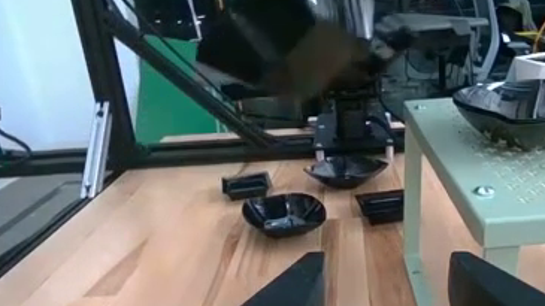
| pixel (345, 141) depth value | 0.737 meters. |
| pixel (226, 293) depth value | 0.425 meters. |
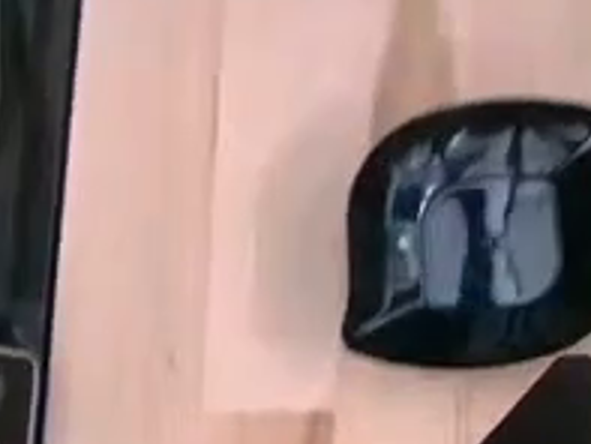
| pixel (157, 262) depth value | 0.345 meters. |
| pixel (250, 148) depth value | 0.348 meters. |
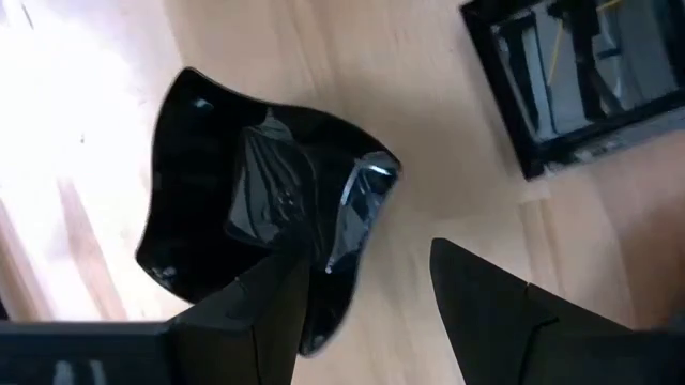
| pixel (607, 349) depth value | 0.045 meters. |
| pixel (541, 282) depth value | 0.138 meters. |
